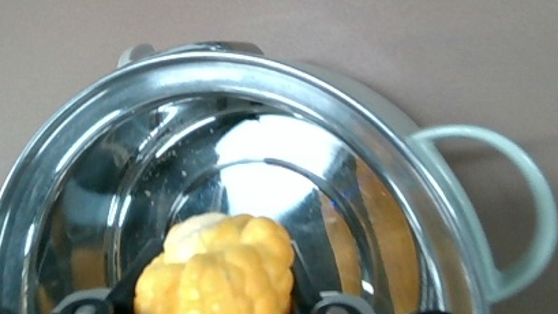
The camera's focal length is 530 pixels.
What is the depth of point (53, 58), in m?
0.42
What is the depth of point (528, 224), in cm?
31.2
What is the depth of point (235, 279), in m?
0.12
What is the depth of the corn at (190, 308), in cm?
12.7
